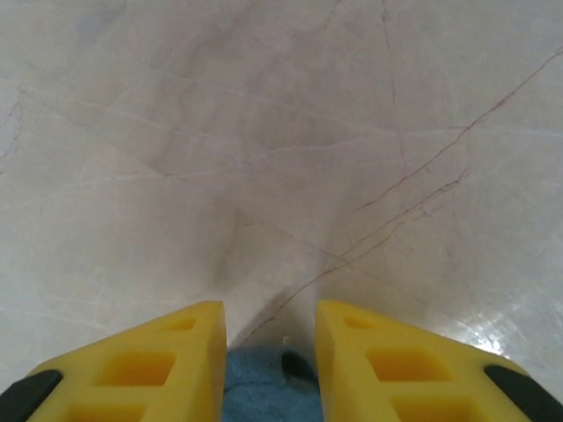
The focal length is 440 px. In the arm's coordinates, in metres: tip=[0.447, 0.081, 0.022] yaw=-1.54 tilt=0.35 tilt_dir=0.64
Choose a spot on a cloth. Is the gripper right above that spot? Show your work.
Cloth: pixel (271, 381)
Where the gripper would land: (276, 304)
Offset right in the picture ≈ -0.001 m
Offset up in the picture ≈ -0.019 m
Picture right, in the arm's axes = (cos(yaw), sin(yaw)) = (cos(-1.54), sin(-1.54)) = (0.031, -1.000)
Picture up, in the arm's axes = (-sin(yaw), cos(yaw)) = (1.000, 0.031)
Move = offset right × picture right + offset up × picture up = -0.001 × (0.031, -1.000) + (-0.019) × (1.000, 0.031) = (-0.019, 0.000) m
Goal = tip + move = (0.447, 0.081) + (-0.019, 0.000) = (0.428, 0.081) m
Length of the move = √((-0.019)² + 0.000²) = 0.019 m
Lined up (within 0.02 m)? 0.019 < 0.02, so yes
